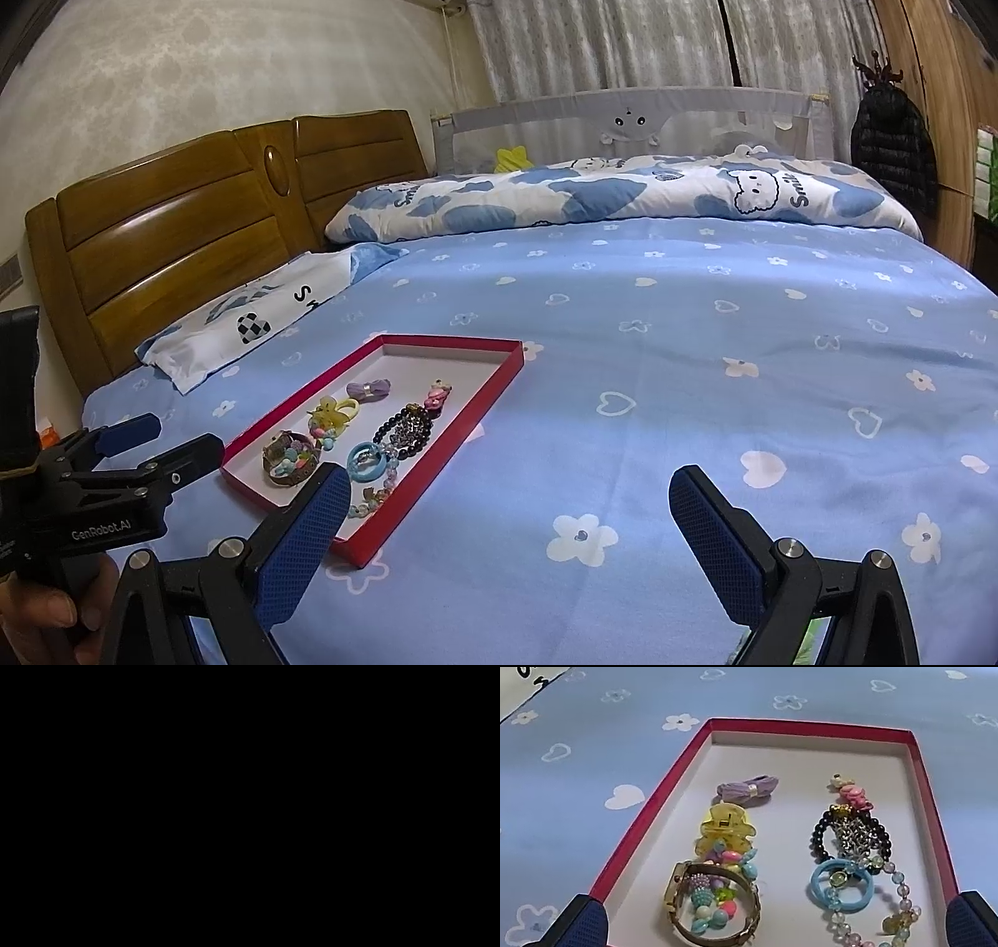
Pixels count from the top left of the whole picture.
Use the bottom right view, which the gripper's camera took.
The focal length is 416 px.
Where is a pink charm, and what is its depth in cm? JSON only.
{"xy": [852, 795], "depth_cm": 33.6}
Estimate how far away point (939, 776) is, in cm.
37.8
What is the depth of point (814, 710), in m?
0.50
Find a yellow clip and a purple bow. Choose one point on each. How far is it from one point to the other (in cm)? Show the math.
Yellow clip: at (723, 826), depth: about 28.0 cm
Purple bow: at (746, 787), depth: about 33.4 cm
Difference in the image plane: about 2.8 cm
Depth difference = 33.4 - 28.0 = 5.4 cm
Straight-line distance = sqrt(difference in the image plane^2 + depth difference^2) = sqrt(2.8^2 + 5.4^2) = 6.1 cm
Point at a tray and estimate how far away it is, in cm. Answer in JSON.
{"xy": [650, 802], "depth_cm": 30.3}
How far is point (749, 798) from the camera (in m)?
0.34
